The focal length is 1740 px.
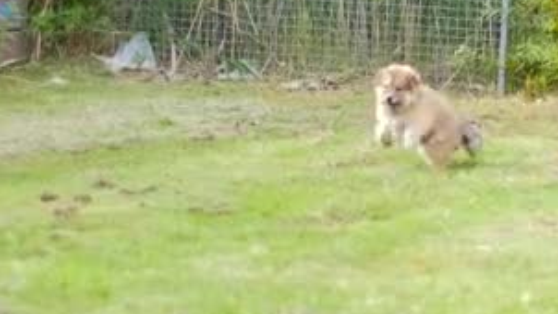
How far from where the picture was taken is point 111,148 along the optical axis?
8.25 metres

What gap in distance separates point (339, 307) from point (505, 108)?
596 cm

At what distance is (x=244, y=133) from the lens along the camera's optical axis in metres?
9.00

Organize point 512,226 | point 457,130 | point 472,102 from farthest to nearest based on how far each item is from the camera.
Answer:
point 472,102, point 457,130, point 512,226

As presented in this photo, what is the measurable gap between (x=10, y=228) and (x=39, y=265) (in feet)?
2.30

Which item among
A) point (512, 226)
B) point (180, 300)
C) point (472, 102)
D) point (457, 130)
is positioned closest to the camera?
point (180, 300)

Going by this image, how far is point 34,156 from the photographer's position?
7.90m

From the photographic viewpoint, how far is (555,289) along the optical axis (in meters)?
5.14

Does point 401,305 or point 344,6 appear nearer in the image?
point 401,305

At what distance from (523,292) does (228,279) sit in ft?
2.84

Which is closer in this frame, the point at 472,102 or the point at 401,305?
the point at 401,305

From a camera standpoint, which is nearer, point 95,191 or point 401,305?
point 401,305

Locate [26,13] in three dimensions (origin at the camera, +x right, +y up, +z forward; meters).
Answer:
(-1.73, 0.99, 12.06)

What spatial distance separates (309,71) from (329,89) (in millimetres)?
546

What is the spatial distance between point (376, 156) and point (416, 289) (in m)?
3.06

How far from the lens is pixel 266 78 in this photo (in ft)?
39.1

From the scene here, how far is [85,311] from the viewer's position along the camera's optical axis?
4.68 metres

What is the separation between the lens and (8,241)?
5685 mm

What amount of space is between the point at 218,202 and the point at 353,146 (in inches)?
76.5

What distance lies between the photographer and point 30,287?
4.95m

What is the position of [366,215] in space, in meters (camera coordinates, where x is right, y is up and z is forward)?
(0.32, -0.22, 6.43)

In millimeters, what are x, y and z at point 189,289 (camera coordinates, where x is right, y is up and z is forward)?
(-254, -375, 4972)

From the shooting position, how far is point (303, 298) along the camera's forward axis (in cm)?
487
